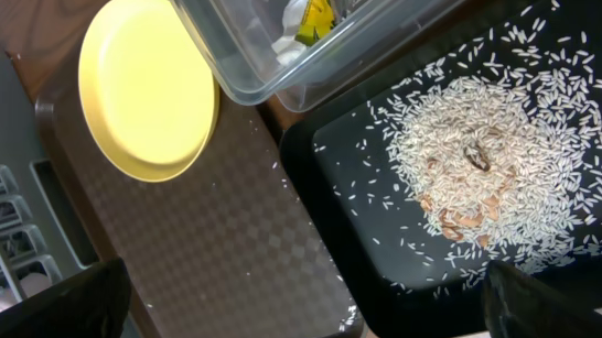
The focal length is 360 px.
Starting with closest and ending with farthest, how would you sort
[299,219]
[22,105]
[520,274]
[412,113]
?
[520,274], [412,113], [299,219], [22,105]

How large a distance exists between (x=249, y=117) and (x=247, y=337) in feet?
0.768

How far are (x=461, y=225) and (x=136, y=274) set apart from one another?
0.377 metres

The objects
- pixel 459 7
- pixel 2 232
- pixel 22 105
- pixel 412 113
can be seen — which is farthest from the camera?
pixel 22 105

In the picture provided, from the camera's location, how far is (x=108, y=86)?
0.390 meters

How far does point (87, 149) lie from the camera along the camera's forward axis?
43.1 centimetres

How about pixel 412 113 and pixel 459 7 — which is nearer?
pixel 459 7

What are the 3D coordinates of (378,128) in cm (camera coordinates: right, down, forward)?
(6.0, -3.2, 27.7)

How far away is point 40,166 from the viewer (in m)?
0.448

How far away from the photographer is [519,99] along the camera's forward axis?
0.231 meters

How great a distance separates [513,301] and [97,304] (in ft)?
0.313

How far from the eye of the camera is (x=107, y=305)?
0.087m

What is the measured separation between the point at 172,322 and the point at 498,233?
370mm

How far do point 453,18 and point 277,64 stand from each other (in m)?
0.129

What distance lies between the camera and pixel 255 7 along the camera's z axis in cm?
29.7

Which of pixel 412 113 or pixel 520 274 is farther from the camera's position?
pixel 412 113

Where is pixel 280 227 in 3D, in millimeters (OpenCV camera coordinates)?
(-19, 54, 335)

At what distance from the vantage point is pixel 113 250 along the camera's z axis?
0.448m

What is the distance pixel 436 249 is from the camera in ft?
0.907

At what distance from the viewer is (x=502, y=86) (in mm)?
234

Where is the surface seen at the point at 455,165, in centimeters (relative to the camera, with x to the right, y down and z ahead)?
(11.1, -0.2, 25.5)

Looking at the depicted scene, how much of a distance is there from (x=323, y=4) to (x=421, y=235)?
0.605ft

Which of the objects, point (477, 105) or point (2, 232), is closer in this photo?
point (477, 105)
